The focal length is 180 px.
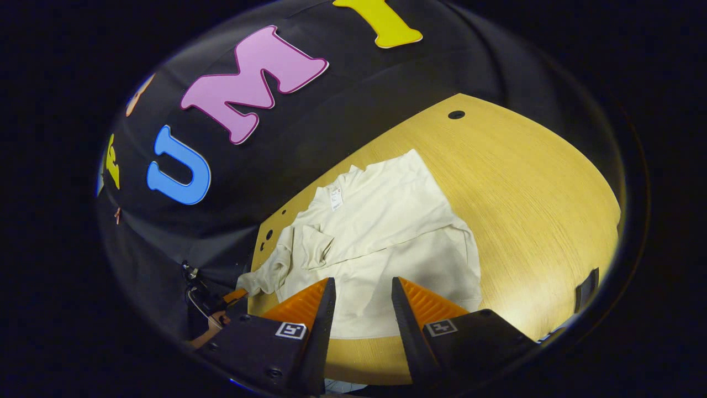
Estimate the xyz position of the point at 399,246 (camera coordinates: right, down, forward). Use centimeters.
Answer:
(7.8, 8.5, 29.2)

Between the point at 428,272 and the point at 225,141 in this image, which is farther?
the point at 225,141

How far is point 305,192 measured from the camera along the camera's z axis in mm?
693

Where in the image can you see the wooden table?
(530, 188)

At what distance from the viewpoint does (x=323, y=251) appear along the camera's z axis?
399 mm

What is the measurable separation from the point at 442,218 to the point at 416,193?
89 mm

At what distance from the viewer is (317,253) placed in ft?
1.283

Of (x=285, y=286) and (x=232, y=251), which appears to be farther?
(x=232, y=251)

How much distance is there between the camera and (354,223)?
406mm

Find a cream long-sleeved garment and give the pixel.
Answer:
[386, 237]

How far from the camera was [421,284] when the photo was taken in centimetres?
22.8

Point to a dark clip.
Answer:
[585, 287]

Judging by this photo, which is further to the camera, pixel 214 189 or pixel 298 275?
pixel 214 189

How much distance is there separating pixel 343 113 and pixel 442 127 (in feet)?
0.965

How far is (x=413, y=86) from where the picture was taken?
1.407 ft

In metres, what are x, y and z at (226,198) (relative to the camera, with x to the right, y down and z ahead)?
(-0.502, -0.022, 0.563)

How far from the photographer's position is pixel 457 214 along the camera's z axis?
0.268 metres

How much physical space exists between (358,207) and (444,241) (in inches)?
9.25

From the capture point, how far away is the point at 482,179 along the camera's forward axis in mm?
266

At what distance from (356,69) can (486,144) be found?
394 millimetres
